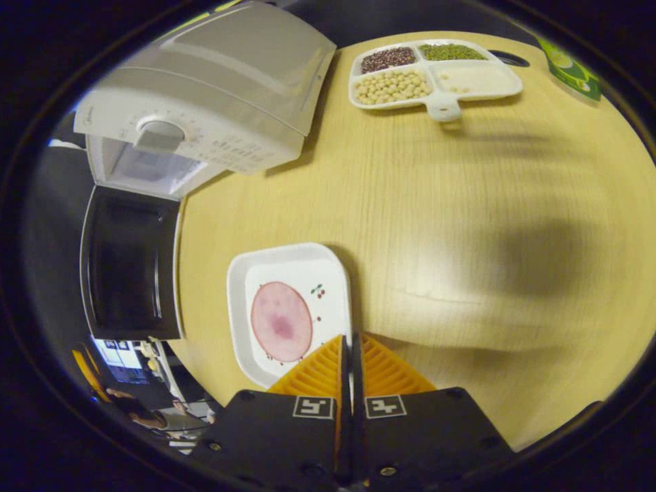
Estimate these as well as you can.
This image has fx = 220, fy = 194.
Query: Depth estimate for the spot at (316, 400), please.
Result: About 6.4cm.
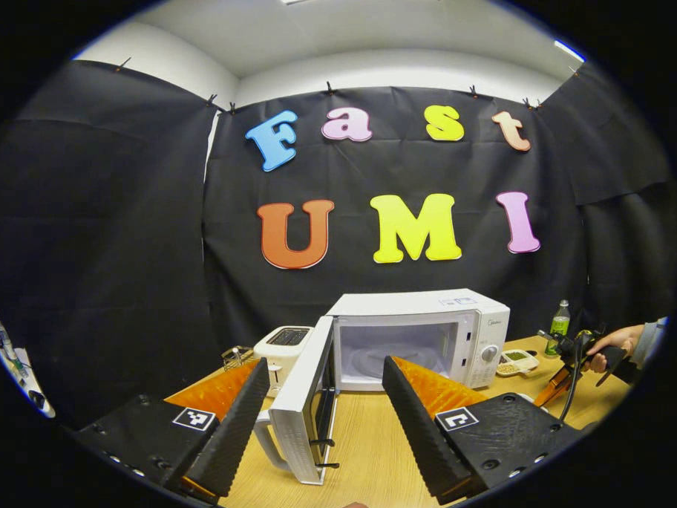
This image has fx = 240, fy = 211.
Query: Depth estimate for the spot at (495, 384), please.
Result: About 41.8cm.
